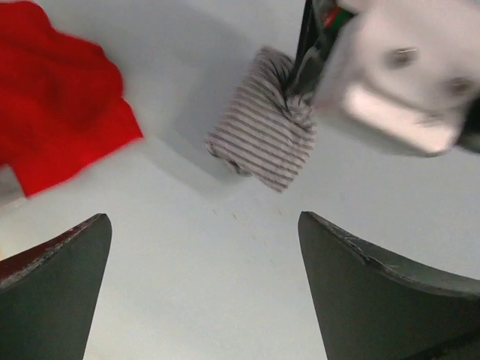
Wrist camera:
Is the red cloth at x=5, y=88 closer to the right or left edge of the photo?
A: right
B: left
Answer: B
Which way should I slide the picture under the crop box to centre the red cloth at x=5, y=88, left or right?
A: right
B: left
Answer: A
